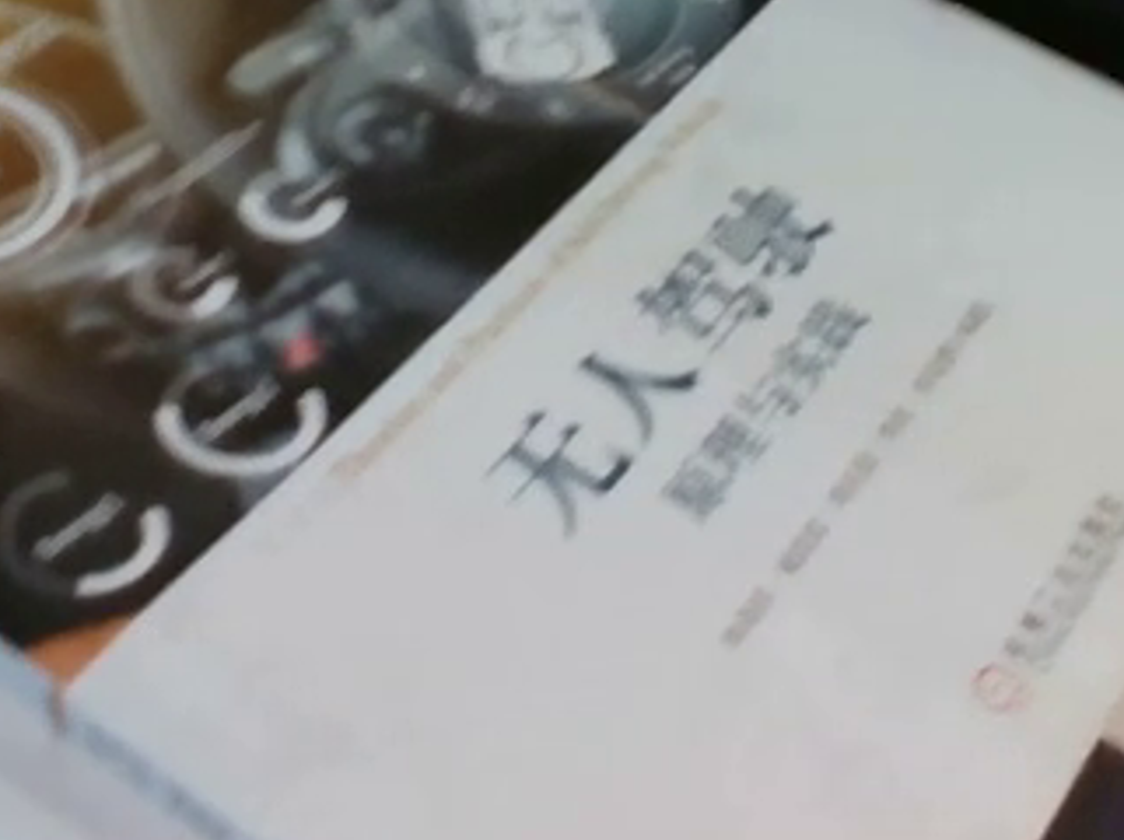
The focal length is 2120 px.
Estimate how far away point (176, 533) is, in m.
0.274
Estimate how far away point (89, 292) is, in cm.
30.1
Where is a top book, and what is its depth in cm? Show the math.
Position in the image: (565, 309)
Opposite edges: (547, 228), (1077, 772)
Size in pixels = √((1077 − 547)² + (772 − 228)²) = 759 px
Actual size ≈ 10.8 cm
Depth = focal length × actual size / size in pixels = 2120 × 10.8 / 759 = 30.2 cm
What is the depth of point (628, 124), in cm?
33.9
